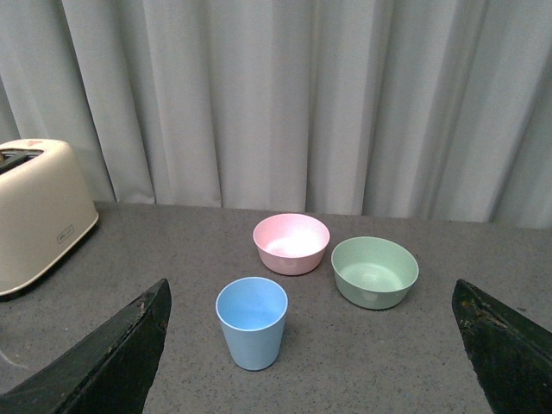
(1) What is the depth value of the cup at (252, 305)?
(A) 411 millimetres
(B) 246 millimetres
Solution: (A) 411 millimetres
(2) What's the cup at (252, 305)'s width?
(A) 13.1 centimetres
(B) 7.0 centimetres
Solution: (B) 7.0 centimetres
